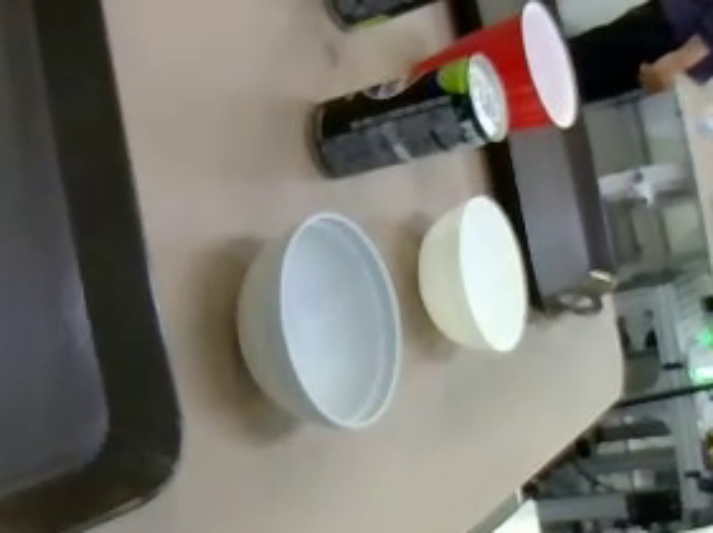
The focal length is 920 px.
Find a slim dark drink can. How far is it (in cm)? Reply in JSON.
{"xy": [450, 107], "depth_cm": 51.3}
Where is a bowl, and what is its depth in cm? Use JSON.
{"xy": [318, 315], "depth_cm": 51.8}
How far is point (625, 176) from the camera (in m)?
2.706
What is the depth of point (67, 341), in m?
0.375
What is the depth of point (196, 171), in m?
0.469
